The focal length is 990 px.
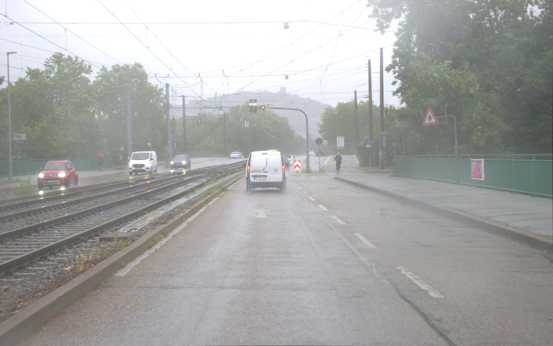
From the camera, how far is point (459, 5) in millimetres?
64337

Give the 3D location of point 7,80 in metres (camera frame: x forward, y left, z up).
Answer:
(74.43, 20.18, 6.63)

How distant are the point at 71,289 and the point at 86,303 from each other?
21cm

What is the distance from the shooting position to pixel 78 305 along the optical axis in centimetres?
988

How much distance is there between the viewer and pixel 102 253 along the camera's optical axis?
50.0ft

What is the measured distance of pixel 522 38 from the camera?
199 ft

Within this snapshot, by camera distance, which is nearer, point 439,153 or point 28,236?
point 28,236

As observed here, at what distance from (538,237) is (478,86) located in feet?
123

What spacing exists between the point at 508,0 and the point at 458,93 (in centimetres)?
1145

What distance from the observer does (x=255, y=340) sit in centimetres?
821

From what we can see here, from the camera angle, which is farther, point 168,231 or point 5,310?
point 168,231

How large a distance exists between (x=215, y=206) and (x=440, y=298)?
63.4ft

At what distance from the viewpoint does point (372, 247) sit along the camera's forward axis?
16.8m

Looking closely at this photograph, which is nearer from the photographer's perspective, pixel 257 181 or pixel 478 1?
pixel 257 181

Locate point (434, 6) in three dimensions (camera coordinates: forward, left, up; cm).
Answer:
(6440, -1041, 1056)

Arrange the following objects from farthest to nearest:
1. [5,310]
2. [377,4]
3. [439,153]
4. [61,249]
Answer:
1. [377,4]
2. [439,153]
3. [61,249]
4. [5,310]

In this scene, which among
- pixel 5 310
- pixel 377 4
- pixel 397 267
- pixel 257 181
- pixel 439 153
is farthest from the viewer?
pixel 377 4

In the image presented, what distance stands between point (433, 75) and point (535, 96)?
1036 cm

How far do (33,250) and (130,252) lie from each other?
3166 millimetres

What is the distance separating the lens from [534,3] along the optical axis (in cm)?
6663

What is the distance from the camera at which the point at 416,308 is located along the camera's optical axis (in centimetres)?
1007

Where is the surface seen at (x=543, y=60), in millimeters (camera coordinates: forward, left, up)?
(60133, -16381, 6567)

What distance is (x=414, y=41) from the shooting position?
71.5 metres
